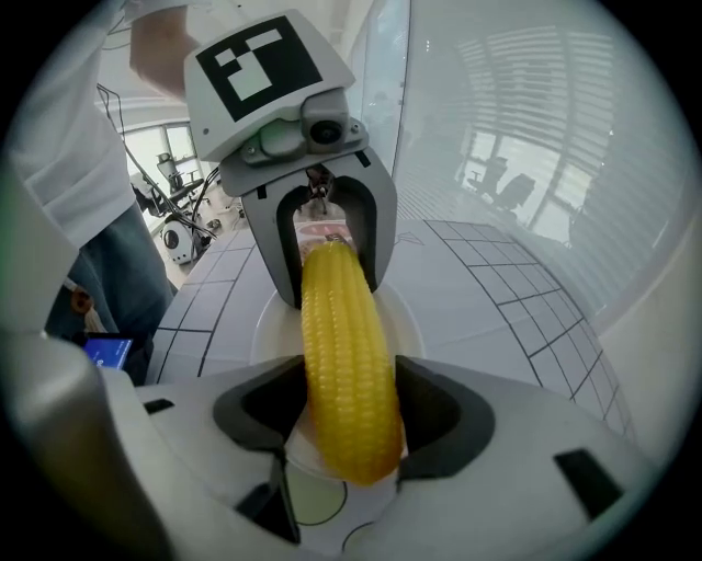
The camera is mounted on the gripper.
the spot at pixel (352, 283) distance from lens: 0.109 metres
cob visible: yes
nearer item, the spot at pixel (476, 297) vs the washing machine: not in view
pixel of the plate: (402, 319)
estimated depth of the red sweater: no red sweater visible
